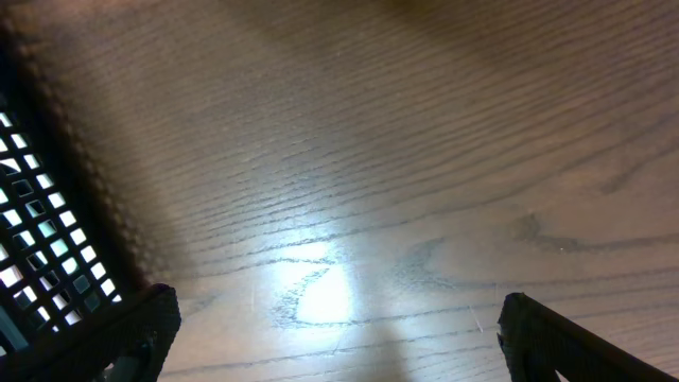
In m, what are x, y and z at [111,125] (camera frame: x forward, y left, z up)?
(0.208, 0.137, 0.039)

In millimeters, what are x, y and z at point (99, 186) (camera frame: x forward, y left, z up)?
(220, 153, 2)

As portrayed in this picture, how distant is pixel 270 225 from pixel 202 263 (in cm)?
5.7

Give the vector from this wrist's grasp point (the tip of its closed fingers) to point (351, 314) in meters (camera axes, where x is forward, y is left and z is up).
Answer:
(0.146, -0.011, -0.053)

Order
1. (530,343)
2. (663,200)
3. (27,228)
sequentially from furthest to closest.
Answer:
(663,200)
(27,228)
(530,343)

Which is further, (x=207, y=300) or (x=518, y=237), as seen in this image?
(x=207, y=300)

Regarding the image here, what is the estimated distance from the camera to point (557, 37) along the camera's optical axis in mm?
181

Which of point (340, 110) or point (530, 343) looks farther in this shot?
point (340, 110)

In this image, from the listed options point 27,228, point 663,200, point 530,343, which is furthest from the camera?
point 663,200

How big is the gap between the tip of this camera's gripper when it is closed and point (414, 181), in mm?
130

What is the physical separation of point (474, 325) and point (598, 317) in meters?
0.08

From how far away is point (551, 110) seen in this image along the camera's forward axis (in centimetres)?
19.3

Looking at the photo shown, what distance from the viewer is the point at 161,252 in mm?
233

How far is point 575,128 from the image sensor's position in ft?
0.64

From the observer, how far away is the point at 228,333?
251 millimetres

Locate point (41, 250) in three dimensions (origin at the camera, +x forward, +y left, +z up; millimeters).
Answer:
(180, 155, -32)

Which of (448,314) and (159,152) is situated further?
(448,314)

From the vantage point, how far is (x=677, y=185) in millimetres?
201

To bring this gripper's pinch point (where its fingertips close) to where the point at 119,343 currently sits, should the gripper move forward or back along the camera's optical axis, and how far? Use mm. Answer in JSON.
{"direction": "back", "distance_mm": 22}

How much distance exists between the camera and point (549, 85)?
7.42 inches

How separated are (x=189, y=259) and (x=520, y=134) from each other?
0.734 feet

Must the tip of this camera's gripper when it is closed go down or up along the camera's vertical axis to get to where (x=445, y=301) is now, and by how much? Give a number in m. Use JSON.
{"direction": "down", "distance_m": 0.042}

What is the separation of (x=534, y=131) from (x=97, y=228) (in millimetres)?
276

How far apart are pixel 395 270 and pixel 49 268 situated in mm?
197

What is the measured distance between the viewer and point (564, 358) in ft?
0.23

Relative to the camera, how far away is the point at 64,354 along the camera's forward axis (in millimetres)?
62

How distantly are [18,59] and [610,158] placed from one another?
349mm
